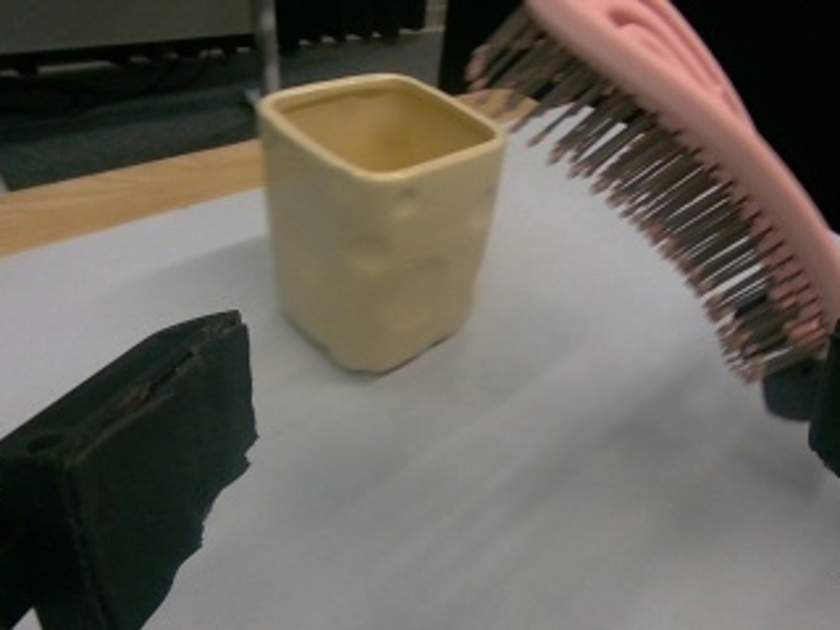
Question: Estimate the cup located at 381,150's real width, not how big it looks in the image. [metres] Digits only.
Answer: 0.098

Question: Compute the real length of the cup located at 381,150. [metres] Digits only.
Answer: 0.137

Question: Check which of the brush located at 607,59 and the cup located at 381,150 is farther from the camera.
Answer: cup

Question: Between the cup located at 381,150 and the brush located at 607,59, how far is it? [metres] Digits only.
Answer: 0.203

